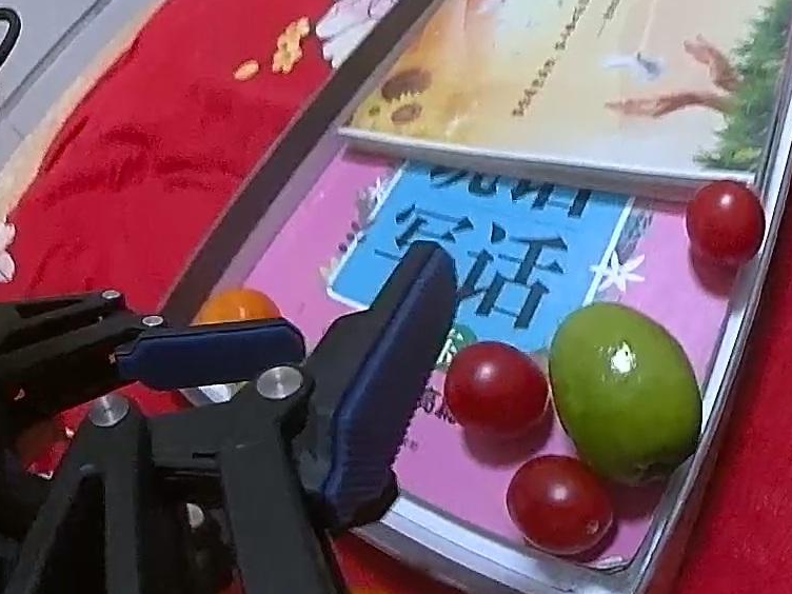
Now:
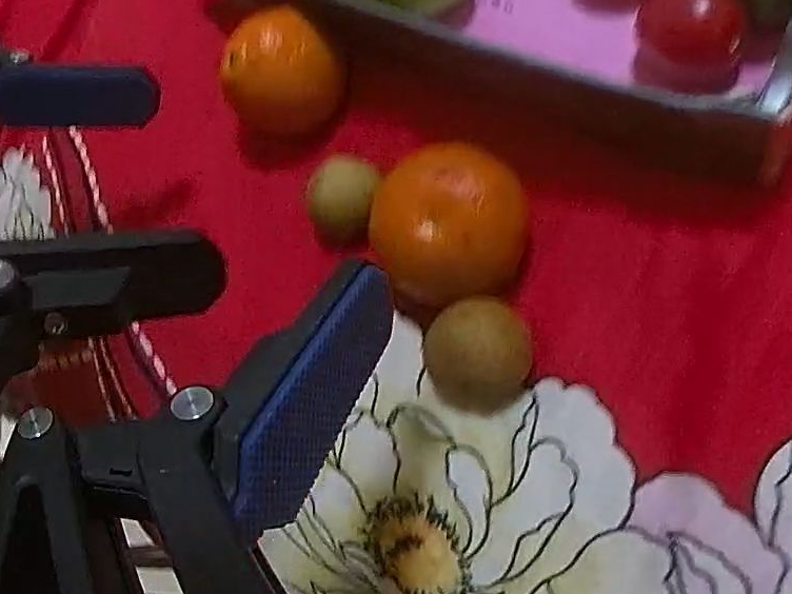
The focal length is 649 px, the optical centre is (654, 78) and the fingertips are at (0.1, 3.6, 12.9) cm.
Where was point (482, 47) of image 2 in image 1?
[367, 537]
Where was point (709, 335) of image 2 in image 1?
out of view
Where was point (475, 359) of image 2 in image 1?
out of view
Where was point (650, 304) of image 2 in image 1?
out of view
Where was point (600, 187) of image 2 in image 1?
out of view
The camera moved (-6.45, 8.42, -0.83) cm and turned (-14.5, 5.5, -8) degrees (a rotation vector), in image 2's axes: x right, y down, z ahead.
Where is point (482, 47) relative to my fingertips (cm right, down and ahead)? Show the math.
In image 1: (367, 537)
Lens distortion: too large to triangulate
Estimated depth ≈ 15.6 cm
Right of the camera = (x - centre x) · depth / focal length = (482 - 654) · 15.6 / 649 = -4.1 cm
Down from the camera = (y - centre y) · depth / focal length = (47 - 78) · 15.6 / 649 = -0.7 cm
From the fingertips = (right, down, depth) - fingertips = (-4.1, -0.7, 15.6) - (0.1, 3.6, 12.9) = (-4.2, -4.3, 2.7) cm
Between the fingers? no
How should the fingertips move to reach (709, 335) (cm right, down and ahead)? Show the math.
In image 1: out of view, so can't triangulate
Estimated depth ≈ 14.5 cm
Right of the camera ≈ 1.3 cm
Down from the camera ≈ 6.1 cm
From the fingertips = (right, down, depth) - fingertips = (1.3, 6.1, 14.5) - (0.1, 3.6, 12.9) = (1.2, 2.5, 1.6) cm
Between the fingers? no
